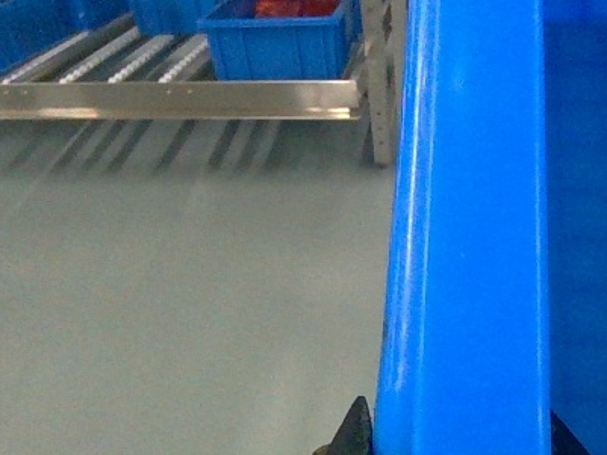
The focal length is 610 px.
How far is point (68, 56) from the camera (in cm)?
184.1
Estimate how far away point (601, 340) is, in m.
0.23
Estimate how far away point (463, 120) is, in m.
0.08
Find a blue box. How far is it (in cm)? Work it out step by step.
Pixel: (255, 49)
Edges: (200, 27), (356, 27)
Size in the image = 356 − 200 = 156 px
True size ≈ 39.1 cm
Depth = focal length × true size ÷ size in the image = 610 × 39.1 ÷ 156 = 152.9 cm
